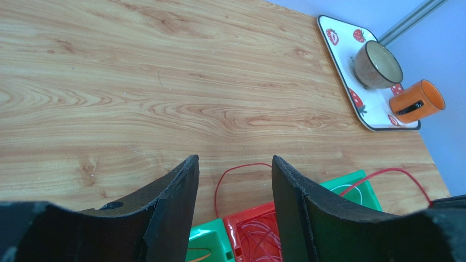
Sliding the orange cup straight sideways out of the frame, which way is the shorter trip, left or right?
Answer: Right
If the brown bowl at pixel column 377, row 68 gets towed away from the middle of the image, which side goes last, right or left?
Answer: Left
